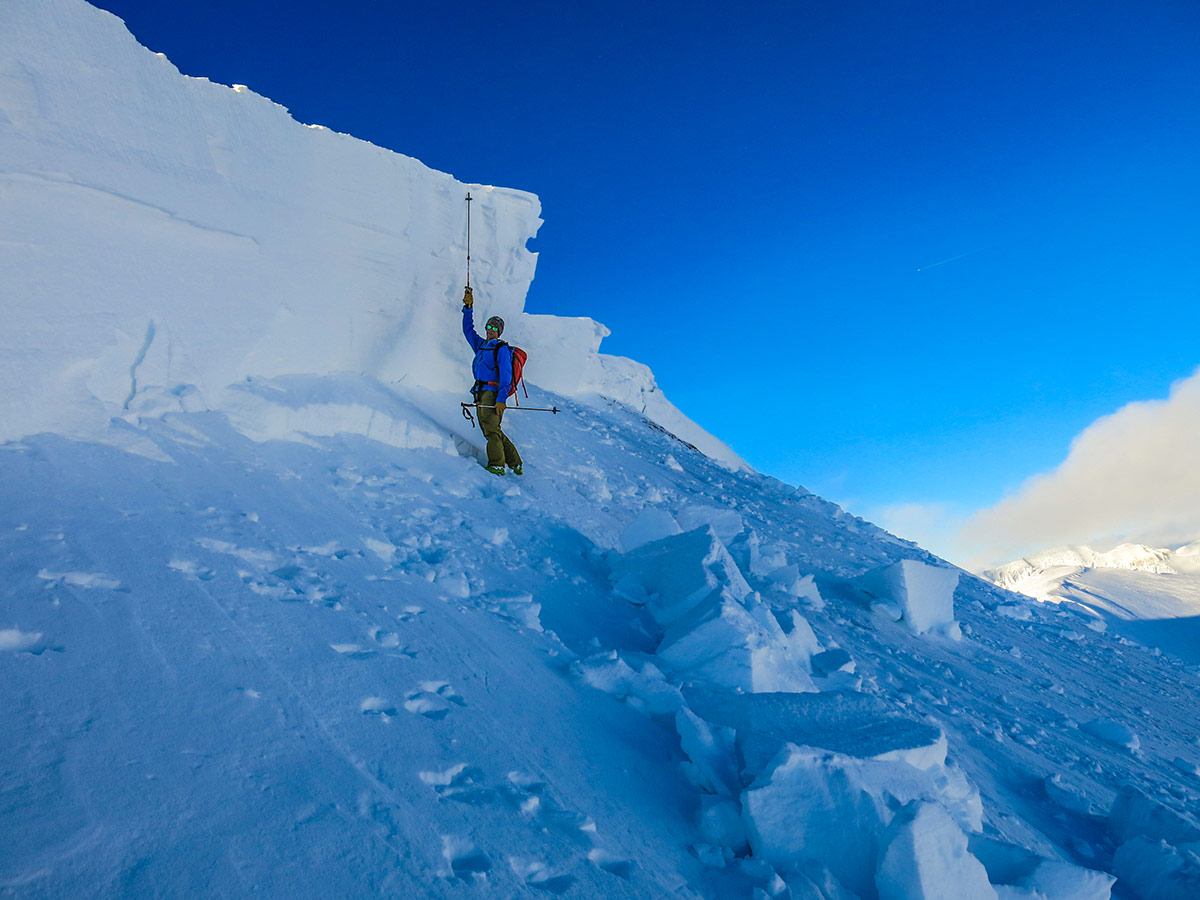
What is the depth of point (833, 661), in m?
4.359
